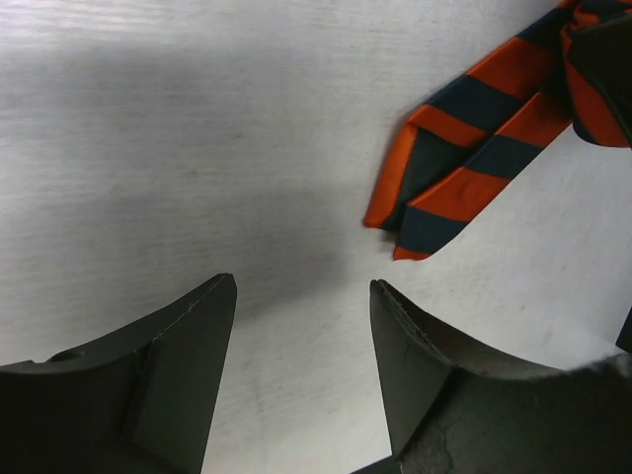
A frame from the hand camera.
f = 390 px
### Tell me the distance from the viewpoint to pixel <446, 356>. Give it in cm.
7.4 centimetres.

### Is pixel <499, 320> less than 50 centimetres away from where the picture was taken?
Yes.

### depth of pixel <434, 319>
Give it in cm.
10.0 centimetres.

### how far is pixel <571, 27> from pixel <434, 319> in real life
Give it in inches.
6.1 inches.

